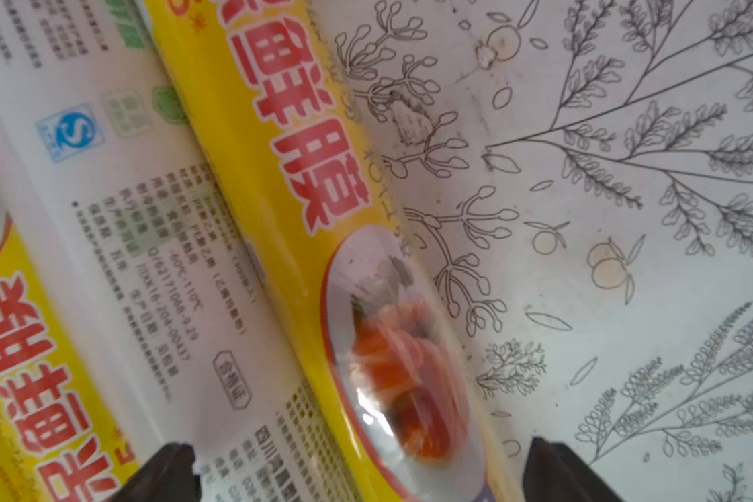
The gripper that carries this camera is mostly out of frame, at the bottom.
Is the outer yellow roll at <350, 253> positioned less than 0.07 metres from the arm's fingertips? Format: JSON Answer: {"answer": true}
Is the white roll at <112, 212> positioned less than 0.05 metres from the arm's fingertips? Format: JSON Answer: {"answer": false}
